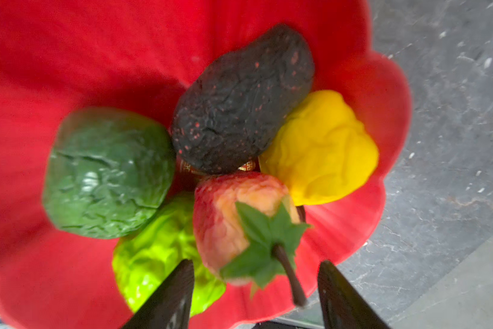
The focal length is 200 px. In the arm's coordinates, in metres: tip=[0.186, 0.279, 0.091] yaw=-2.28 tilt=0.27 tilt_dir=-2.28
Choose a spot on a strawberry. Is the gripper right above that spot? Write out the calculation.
Strawberry: at (248, 229)
Spot straight below the gripper: (228, 172)
Gap right in the image ≈ -0.003 m
Gap up in the image ≈ 0.026 m, after correcting for the viewing angle (in raw pixels, the point is below the landing spot)
Image right, in the arm's axes = (cos(yaw), sin(yaw)) = (cos(-2.28), sin(-2.28)) = (-0.651, -0.759)
Image up, in the arm's axes = (-sin(yaw), cos(yaw)) = (0.759, -0.651)
Move = gap right × image right + gap up × image up = -0.003 × (-0.651, -0.759) + 0.026 × (0.759, -0.651) = (0.022, -0.015) m
New position = tip + move = (0.186, 0.279) + (0.022, -0.015) = (0.208, 0.264) m
Distance to move = √(0.022² + (-0.015)²) = 0.027 m
Lined up (within 0.02 m)? 0.027 ≥ 0.02, so no
